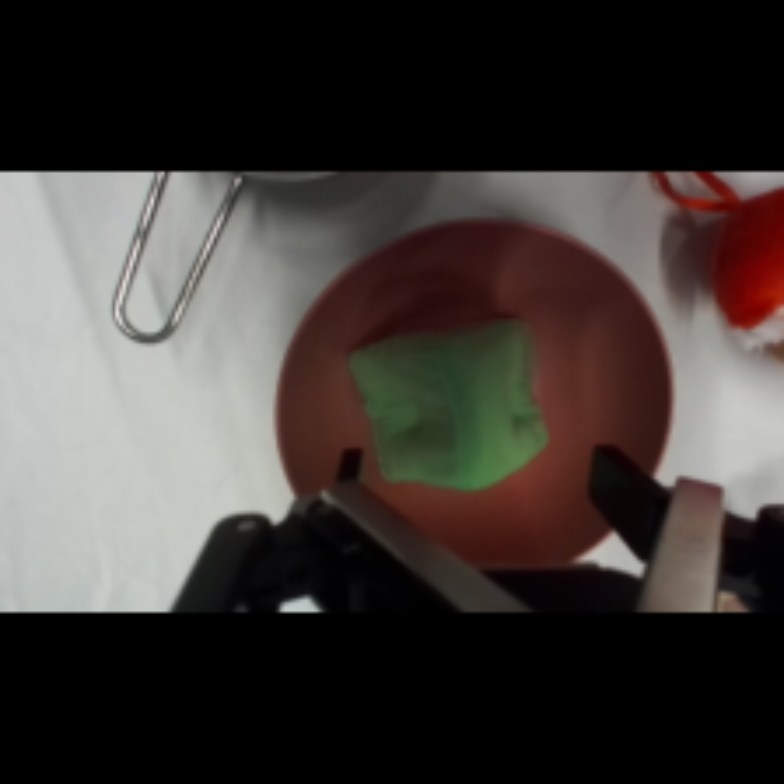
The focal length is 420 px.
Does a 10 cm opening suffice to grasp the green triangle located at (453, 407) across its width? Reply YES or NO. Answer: YES
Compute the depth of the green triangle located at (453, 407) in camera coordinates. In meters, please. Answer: 0.205 m
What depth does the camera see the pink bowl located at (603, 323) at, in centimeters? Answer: 19.5 cm
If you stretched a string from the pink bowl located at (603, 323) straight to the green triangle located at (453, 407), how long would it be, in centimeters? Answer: 7.9 cm
